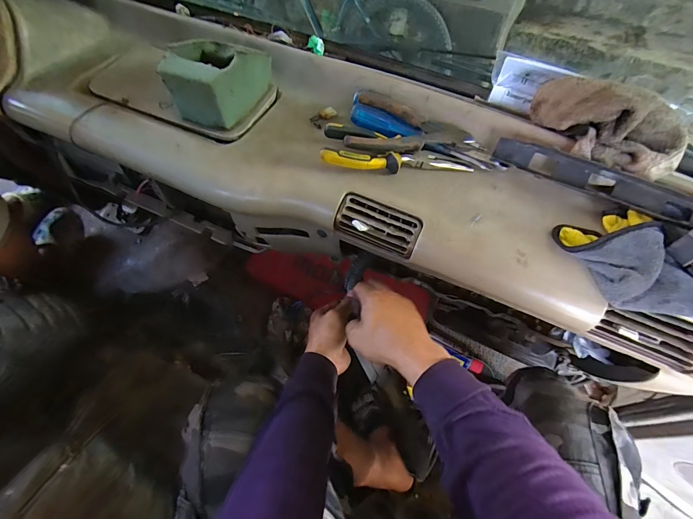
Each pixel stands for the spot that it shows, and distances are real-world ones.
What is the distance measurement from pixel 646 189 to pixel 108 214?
4.301 feet

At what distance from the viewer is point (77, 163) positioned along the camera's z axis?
2.147 ft

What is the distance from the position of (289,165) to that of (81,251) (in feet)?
3.24

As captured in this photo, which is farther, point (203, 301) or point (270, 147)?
point (203, 301)

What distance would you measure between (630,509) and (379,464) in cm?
37.4

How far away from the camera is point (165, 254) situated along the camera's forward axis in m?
1.03

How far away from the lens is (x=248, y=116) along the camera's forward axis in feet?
1.57

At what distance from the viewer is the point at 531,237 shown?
0.39 metres

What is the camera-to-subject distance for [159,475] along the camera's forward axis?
0.46 meters

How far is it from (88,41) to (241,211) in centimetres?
43.2

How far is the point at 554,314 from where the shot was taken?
15.23 inches

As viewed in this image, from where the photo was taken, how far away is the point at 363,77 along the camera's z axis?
49.0cm

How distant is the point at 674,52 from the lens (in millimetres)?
1410

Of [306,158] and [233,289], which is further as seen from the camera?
[233,289]

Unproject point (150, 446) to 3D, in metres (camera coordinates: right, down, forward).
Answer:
(-0.292, 0.278, 0.491)

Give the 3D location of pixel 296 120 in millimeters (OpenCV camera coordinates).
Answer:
(-71, -201, 475)

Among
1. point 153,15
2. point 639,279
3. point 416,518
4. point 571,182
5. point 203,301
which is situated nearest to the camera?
point 639,279

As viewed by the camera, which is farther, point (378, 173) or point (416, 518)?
point (416, 518)

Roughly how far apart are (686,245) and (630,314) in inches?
3.56

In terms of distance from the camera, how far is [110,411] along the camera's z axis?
52.1 centimetres

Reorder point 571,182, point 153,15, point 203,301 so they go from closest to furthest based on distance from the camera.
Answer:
1. point 571,182
2. point 153,15
3. point 203,301

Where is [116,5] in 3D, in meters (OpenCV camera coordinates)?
(-0.398, -0.441, 0.573)

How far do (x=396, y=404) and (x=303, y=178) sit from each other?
0.39 metres
